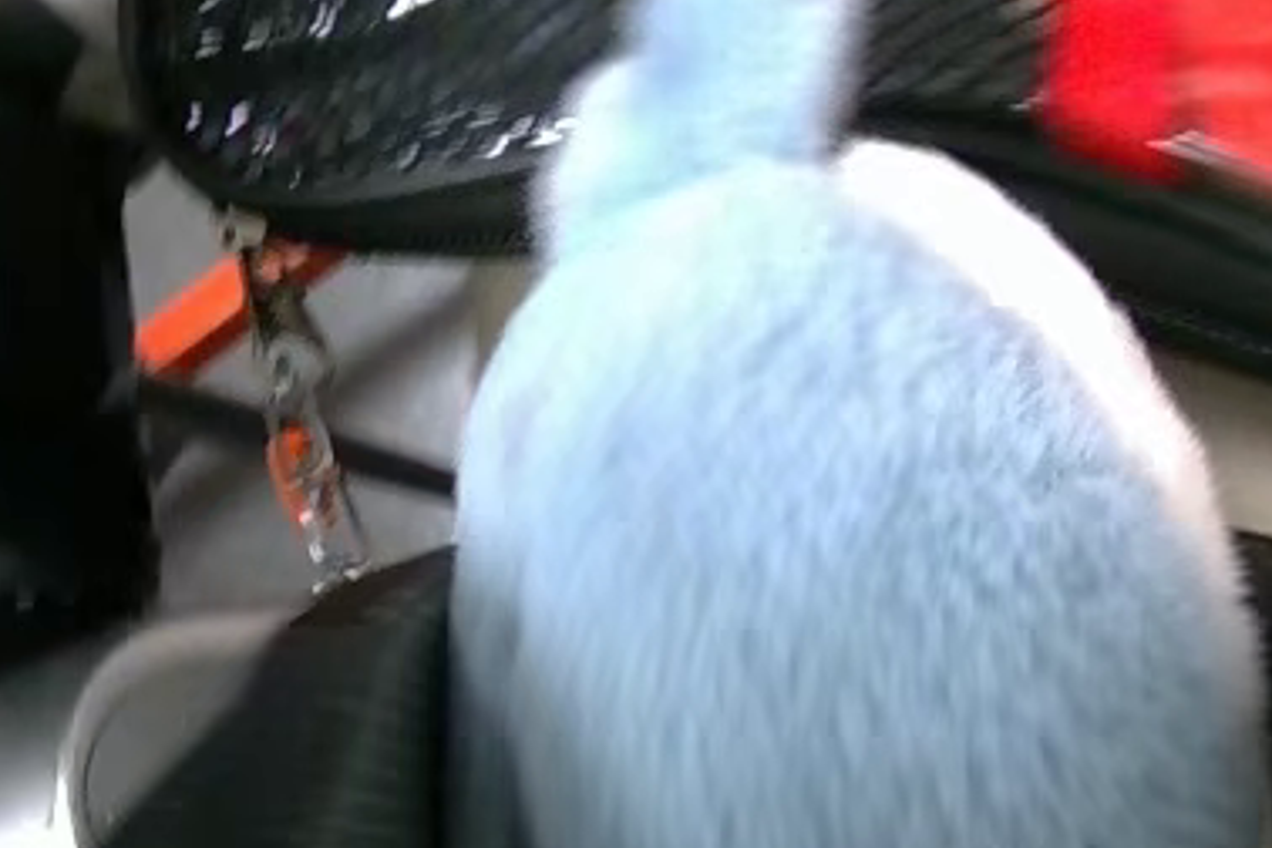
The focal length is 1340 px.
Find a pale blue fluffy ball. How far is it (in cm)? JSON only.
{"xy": [856, 768], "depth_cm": 7.5}
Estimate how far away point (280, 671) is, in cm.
8.0
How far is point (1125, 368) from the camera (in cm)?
8.8
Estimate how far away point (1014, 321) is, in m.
0.084
